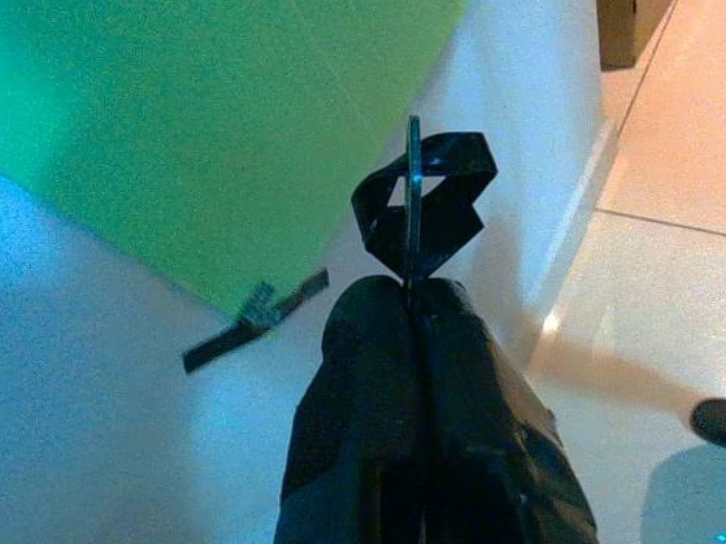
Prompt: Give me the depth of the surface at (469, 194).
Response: approx. 12.0 centimetres

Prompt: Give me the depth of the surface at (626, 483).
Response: approx. 68.8 centimetres

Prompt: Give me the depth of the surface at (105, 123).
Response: approx. 23.2 centimetres

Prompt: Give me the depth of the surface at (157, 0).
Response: approx. 23.4 centimetres

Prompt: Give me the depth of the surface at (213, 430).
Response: approx. 33.9 centimetres

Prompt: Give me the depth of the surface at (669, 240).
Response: approx. 82.1 centimetres

